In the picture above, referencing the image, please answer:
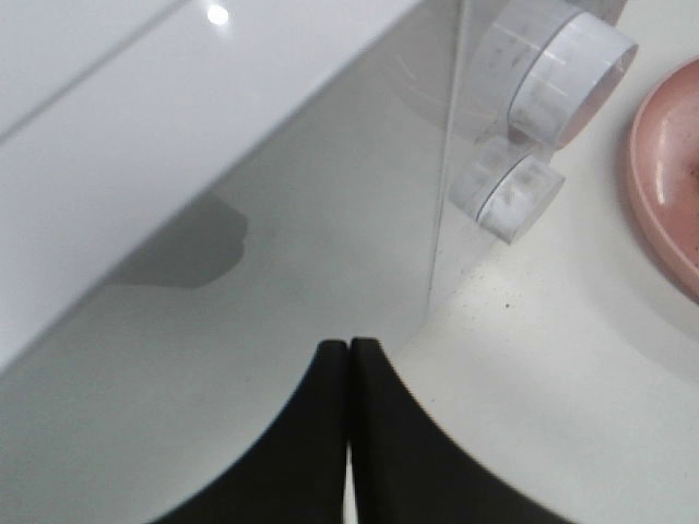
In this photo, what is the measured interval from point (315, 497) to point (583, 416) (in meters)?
0.27

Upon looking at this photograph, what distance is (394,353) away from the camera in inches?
11.80

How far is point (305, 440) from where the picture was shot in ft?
0.26

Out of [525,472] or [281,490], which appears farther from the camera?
[525,472]

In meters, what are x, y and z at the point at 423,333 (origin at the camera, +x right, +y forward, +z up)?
(0.045, 0.317, -0.056)

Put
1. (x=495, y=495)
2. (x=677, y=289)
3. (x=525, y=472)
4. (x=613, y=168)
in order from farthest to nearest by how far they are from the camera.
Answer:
(x=613, y=168)
(x=677, y=289)
(x=525, y=472)
(x=495, y=495)

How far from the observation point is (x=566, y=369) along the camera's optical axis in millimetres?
298

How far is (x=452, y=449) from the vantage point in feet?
0.25

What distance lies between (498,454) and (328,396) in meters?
0.23

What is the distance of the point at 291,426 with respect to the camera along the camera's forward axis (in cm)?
8.2

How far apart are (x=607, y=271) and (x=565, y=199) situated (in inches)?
2.06

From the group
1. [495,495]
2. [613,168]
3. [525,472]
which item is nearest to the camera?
[495,495]

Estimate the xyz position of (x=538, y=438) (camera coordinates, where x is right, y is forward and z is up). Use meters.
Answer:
(0.101, 0.286, -0.105)

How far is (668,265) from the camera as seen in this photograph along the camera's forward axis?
32.5cm

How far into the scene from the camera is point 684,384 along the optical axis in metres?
0.29

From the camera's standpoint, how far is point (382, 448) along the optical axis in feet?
0.25

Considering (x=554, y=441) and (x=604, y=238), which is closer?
(x=554, y=441)

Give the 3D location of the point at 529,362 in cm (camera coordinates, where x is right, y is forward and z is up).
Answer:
(10.1, 30.1, -6.9)

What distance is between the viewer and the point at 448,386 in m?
0.30

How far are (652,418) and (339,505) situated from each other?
0.941 feet

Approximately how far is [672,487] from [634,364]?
63 millimetres

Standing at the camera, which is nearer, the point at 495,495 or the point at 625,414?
the point at 495,495

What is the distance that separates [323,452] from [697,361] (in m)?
0.30
